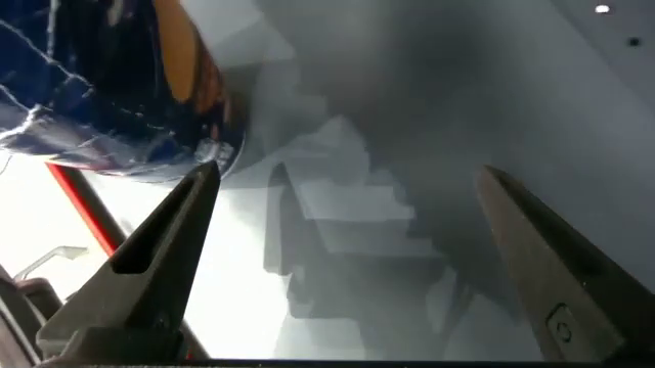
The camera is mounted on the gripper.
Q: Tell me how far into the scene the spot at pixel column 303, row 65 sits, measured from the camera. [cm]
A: around 21.0 centimetres
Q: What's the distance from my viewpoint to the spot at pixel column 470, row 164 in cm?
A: around 20.7 centimetres
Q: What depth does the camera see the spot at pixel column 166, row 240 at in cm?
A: around 8.4 centimetres
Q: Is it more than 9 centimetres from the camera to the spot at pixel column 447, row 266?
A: yes
